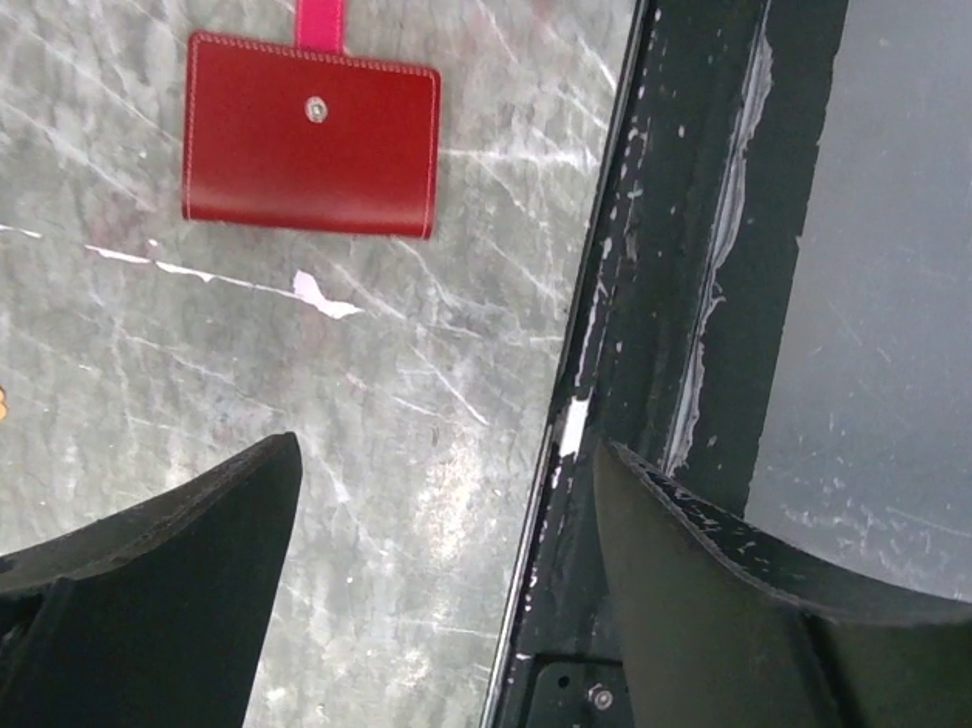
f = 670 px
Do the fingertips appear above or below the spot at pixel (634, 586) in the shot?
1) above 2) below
1
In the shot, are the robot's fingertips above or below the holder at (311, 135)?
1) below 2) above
1
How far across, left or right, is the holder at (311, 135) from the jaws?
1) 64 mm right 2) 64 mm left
2
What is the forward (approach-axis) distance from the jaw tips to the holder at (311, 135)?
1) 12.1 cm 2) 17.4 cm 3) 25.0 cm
2
